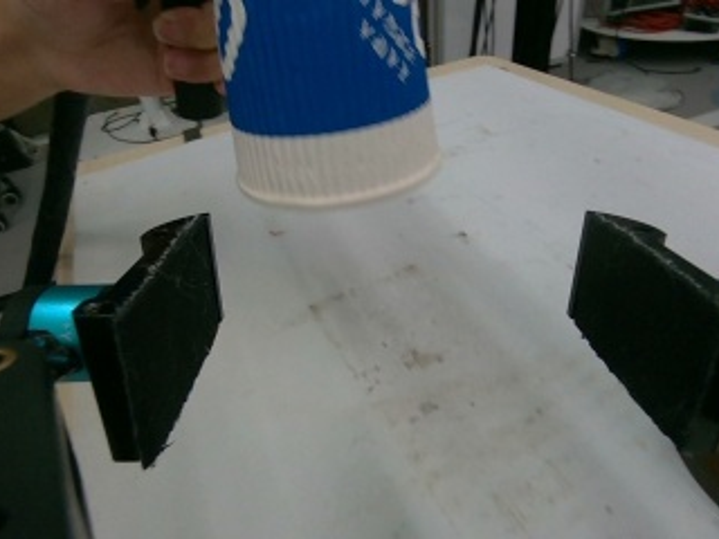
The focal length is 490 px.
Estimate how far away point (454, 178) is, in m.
0.404
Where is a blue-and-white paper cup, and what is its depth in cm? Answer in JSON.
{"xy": [322, 57], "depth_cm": 13.3}
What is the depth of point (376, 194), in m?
0.149
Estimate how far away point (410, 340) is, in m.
0.269
